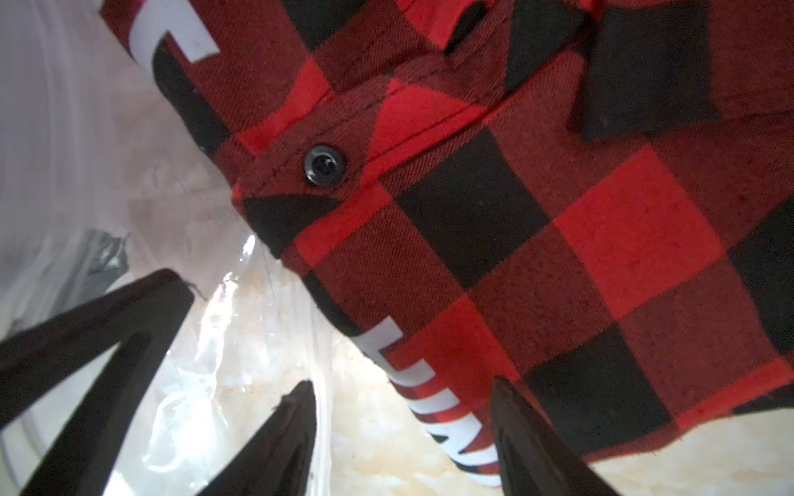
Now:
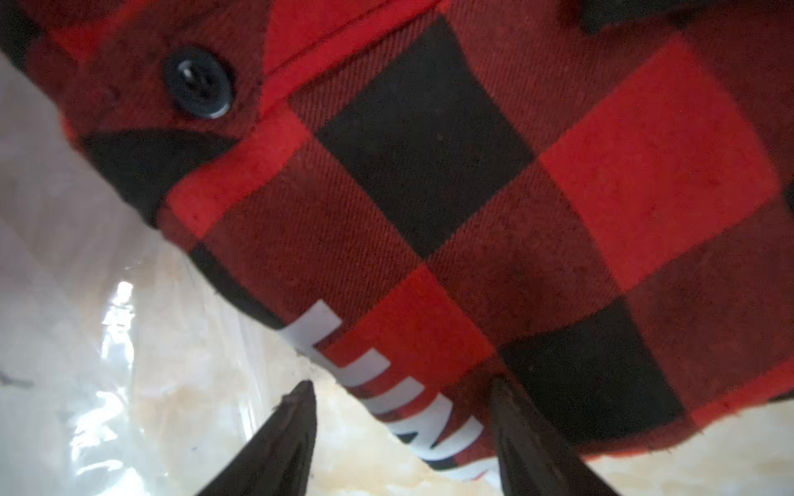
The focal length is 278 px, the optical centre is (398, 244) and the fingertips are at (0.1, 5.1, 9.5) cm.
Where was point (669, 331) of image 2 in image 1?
[654, 352]
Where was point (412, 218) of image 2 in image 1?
[458, 259]
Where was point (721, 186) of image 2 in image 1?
[682, 248]
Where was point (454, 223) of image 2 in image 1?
[489, 265]
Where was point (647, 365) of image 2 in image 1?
[638, 379]
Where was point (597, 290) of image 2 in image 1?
[596, 318]
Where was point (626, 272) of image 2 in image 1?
[618, 305]
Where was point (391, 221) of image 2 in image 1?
[442, 260]
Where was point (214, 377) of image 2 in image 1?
[282, 373]
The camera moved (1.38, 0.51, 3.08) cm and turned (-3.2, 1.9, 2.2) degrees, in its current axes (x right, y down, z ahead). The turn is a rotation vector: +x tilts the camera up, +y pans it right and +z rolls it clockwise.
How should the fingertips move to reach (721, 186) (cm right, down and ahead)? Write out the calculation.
Match in image 1: (682, 248)
Lens distortion: small
With the camera's turn undone = (682, 248) rotated by (3.2, -1.9, -2.2) degrees = (664, 222)
Shift in x = 664 − 721 = -57 px
Pixels from centre = 664 − 398 = 266 px
Depth = (focal length × move right − pixels from centre × move ahead) ÷ shift = (278 × 1.38 − 266 × 3.08) ÷ (-57) = (383.64 − 819.28) ÷ (-57) = -435.64 ÷ (-57) = 7.6 cm
Right of the camera = (x − centre x) × depth ÷ focal length = (721 − 398) × 7.6 ÷ 278 = 8.8 cm
Down from the camera = (y − centre y) × depth ÷ focal length = (186 − 244) × 7.6 ÷ 278 = -1.6 cm
Offset = (right, down, depth) − fingertips = (8.8, -1.6, 7.6) − (0.1, 5.1, 9.5) = (8.7, -6.7, -1.9) cm
Would the fingertips close on that exact spot? no
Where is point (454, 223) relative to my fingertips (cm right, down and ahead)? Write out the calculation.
Match in image 1: (489, 265)
Lens distortion: small, but non-square pixels can throw off triangulation
Estimated depth ≈ 8.1 cm
Right of the camera = (x − centre x) × depth ÷ focal length = (454 − 398) × 8.1 ÷ 278 = 1.6 cm
Down from the camera = (y − centre y) × depth ÷ focal length = (223 − 244) × 8.1 ÷ 278 = -0.6 cm
Offset = (right, down, depth) − fingertips = (1.6, -0.6, 8.1) − (0.1, 5.1, 9.5) = (1.5, -5.7, -1.4) cm
Would the fingertips close on that exact spot? no
